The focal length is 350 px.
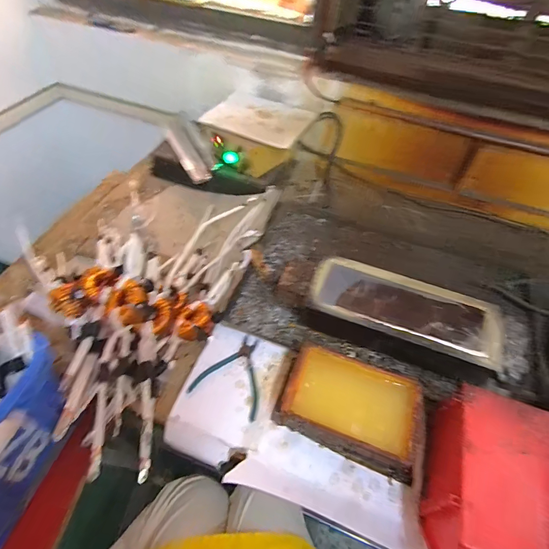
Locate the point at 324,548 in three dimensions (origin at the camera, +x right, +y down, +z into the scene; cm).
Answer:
(15.7, 86.2, 111.4)

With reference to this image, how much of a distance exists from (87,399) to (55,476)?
12.5 centimetres

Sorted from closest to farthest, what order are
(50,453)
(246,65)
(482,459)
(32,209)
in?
(482,459) → (50,453) → (246,65) → (32,209)

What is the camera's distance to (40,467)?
57.1 centimetres

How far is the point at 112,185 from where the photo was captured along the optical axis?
990 mm

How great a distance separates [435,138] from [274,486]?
91.0 centimetres

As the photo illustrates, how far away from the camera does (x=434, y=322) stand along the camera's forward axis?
0.624 meters

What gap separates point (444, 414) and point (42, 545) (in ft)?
2.080

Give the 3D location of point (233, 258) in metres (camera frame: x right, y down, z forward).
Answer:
(-0.092, -0.035, 0.793)

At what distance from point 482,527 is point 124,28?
1.406 meters

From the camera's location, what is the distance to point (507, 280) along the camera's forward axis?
833mm

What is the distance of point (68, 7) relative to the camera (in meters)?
1.100

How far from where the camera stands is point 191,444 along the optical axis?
571mm

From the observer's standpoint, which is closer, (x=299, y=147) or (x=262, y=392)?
(x=262, y=392)

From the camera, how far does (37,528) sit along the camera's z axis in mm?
541

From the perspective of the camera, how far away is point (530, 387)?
0.650 metres

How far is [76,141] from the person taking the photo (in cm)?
138.0

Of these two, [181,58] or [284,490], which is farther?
[181,58]

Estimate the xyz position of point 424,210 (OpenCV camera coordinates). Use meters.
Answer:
(0.414, -0.178, 0.979)

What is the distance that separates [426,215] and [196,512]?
871 mm

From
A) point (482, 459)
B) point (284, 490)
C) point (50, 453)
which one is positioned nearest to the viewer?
point (482, 459)

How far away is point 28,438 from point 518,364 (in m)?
0.786

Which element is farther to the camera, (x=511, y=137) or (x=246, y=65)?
(x=246, y=65)
